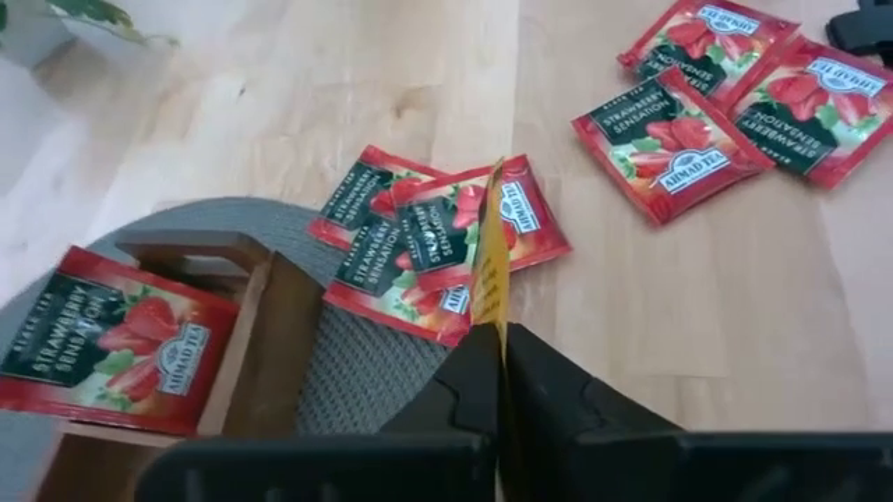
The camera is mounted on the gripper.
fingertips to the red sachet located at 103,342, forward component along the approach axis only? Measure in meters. 0.07 m
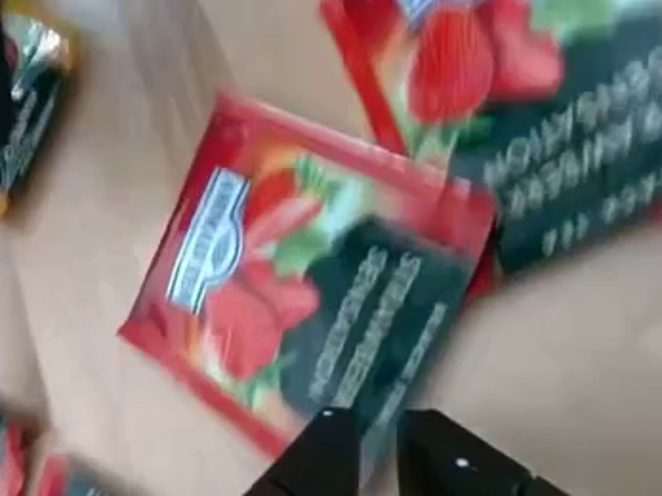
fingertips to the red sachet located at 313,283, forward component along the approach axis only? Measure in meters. 0.03 m
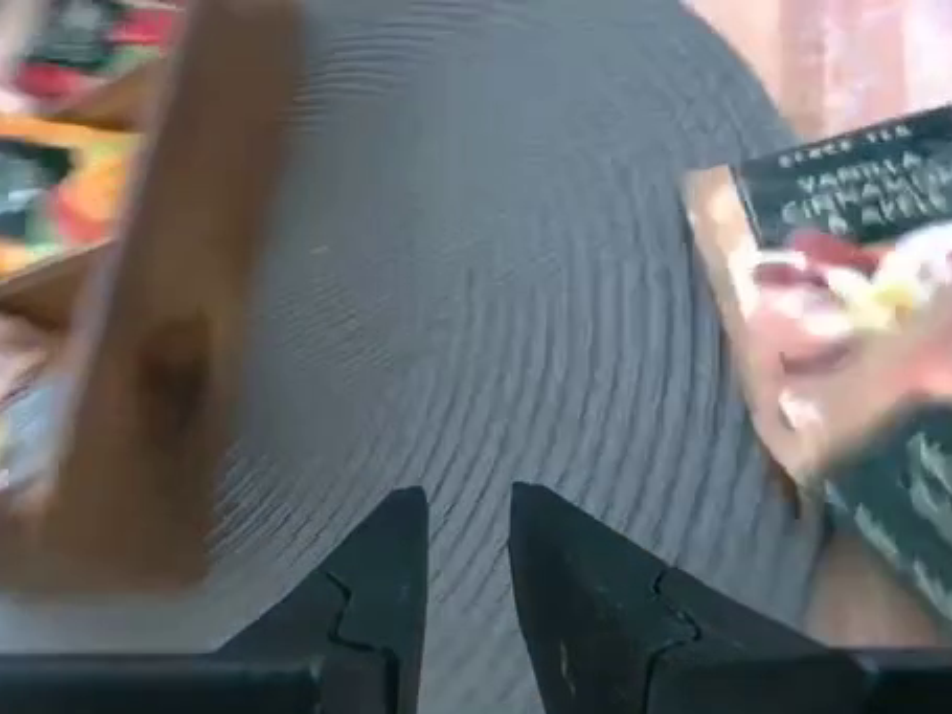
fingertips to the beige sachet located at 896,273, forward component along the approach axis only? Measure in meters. 0.03 m
